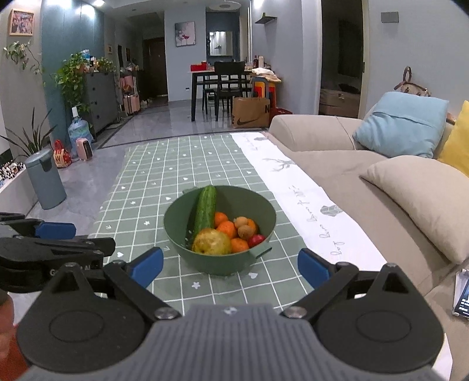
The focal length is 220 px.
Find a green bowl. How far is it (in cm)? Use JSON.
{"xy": [236, 201], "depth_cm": 45.6}
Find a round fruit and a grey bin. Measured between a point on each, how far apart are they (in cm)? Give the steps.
Round fruit: pixel (210, 241), depth ~ 31.7 cm
Grey bin: pixel (51, 179), depth ~ 116.0 cm
Difference in the image plane ~ 125.7 cm
Depth difference = 116.0 - 31.7 = 84.3 cm
Distance = sqrt(difference in the image plane**2 + depth difference**2) = sqrt(125.7**2 + 84.3**2) = 151.4 cm
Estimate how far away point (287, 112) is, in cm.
231.2
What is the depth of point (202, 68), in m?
2.700
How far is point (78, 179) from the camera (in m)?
1.574
